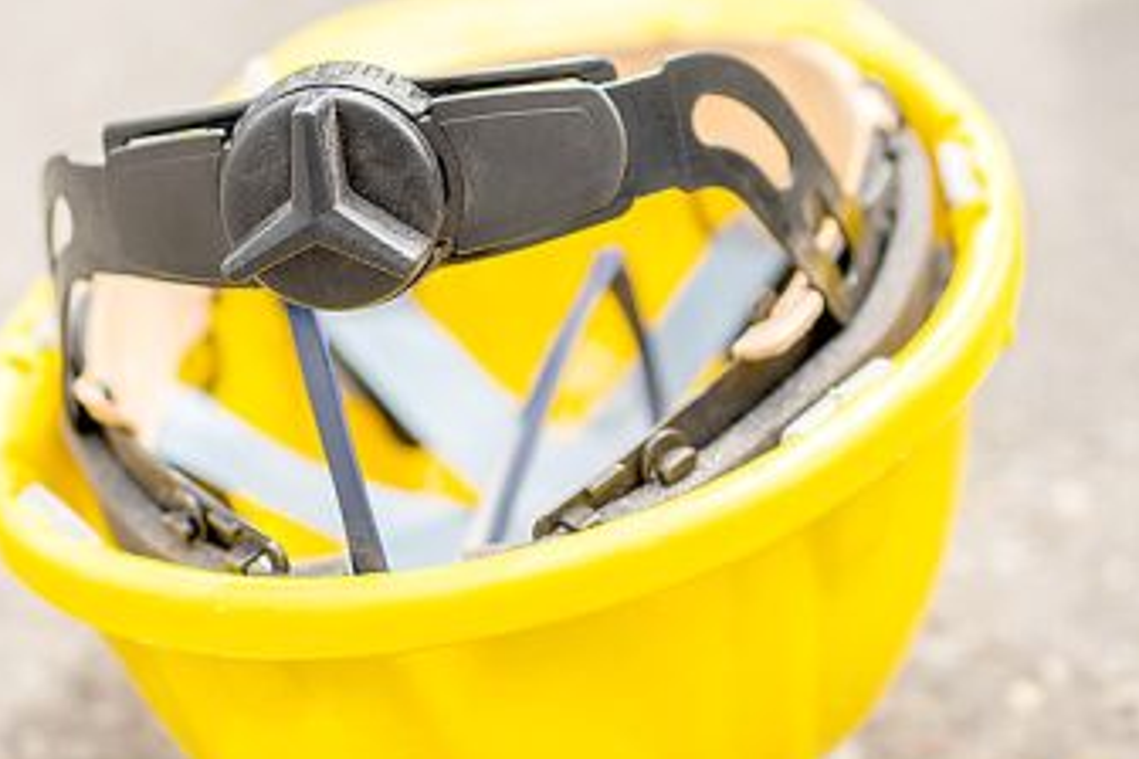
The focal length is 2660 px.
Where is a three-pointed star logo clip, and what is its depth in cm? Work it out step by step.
Position in the image: (323, 208)
Edge pixels: (286, 110), (391, 279)
Size in the image = √((391 - 286)² + (279 - 110)²) = 199 px
Real size ≈ 4.1 cm
Depth = focal length · real size / size in the image = 2660 · 4.1 / 199 = 54.8 cm
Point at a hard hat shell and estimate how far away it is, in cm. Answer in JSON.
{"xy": [567, 628], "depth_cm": 56.6}
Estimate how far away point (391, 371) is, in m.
0.74
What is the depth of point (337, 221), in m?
0.54
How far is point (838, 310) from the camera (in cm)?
62.1
